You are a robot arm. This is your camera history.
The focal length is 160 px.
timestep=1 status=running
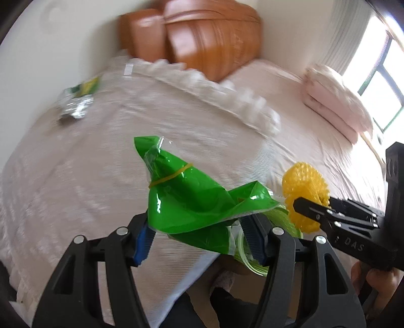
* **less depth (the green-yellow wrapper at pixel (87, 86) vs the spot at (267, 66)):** green-yellow wrapper at pixel (87, 86)
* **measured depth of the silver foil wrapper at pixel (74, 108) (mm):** 251
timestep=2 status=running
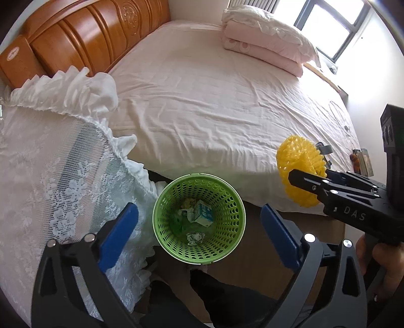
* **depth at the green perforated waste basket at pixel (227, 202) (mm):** 511
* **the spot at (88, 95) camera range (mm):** 173
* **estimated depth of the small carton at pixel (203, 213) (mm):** 574
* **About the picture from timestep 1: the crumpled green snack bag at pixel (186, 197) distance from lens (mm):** 90
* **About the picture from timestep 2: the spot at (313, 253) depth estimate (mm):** 53
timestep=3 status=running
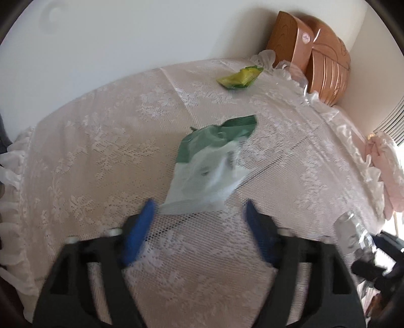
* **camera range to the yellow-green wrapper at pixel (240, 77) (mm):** 237
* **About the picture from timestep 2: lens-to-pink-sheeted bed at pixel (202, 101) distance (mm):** 610
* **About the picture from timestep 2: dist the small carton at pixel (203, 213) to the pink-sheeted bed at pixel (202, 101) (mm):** 452
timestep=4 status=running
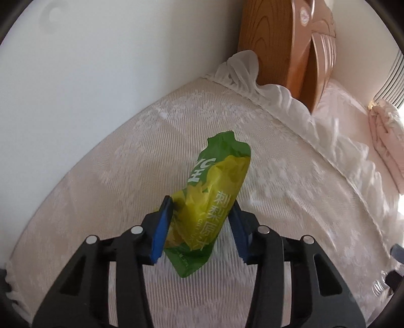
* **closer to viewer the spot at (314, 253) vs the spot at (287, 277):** spot at (314, 253)
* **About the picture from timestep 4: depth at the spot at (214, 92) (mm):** 209
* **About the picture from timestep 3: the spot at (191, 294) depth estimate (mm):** 101
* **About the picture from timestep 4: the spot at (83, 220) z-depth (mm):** 127
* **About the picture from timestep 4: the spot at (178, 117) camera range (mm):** 187
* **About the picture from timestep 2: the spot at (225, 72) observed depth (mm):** 724
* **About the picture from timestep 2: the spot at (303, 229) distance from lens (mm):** 877
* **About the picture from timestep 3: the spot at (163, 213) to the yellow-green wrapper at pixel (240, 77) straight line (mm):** 247
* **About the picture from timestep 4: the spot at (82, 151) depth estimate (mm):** 162
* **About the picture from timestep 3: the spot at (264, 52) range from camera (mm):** 331
